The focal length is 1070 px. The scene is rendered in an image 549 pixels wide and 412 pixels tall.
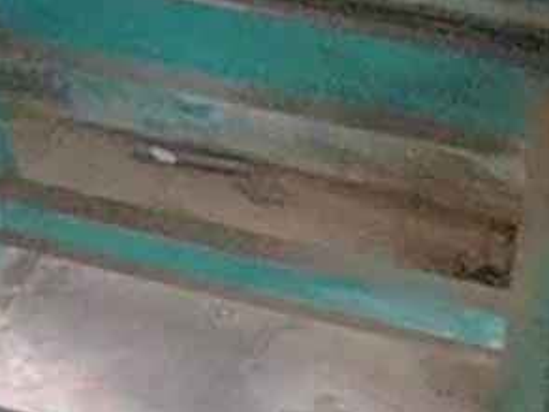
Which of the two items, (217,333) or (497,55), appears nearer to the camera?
(497,55)

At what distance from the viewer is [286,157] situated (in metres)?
2.08

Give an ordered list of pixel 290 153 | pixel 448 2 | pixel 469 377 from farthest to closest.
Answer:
pixel 290 153 → pixel 469 377 → pixel 448 2

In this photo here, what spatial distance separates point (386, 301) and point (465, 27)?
1.968 ft

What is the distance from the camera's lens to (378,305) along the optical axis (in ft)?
5.91

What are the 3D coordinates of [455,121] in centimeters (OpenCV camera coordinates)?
(25.4, -11.8, 148.3)

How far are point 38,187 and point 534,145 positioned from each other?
842 millimetres

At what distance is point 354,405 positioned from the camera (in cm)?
176.9

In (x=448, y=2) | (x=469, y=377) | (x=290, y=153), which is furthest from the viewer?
(x=290, y=153)

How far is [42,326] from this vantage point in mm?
1813

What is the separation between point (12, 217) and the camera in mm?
1780

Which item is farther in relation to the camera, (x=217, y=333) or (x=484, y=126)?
(x=217, y=333)

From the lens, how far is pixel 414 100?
1.49m

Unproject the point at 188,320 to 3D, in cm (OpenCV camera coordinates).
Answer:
(-14.4, 19.3, 180.9)

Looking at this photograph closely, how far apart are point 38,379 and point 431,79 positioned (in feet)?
2.75

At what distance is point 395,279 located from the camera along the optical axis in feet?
6.20

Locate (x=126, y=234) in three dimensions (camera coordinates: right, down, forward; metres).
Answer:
(-0.252, 0.048, 1.833)

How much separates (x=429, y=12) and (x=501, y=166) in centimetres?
25.8

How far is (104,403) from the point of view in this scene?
179.4 cm

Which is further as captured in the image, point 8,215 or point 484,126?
point 8,215

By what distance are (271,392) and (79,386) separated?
319mm

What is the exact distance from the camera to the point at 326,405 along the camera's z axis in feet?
5.84

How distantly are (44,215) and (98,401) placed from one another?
12.73 inches
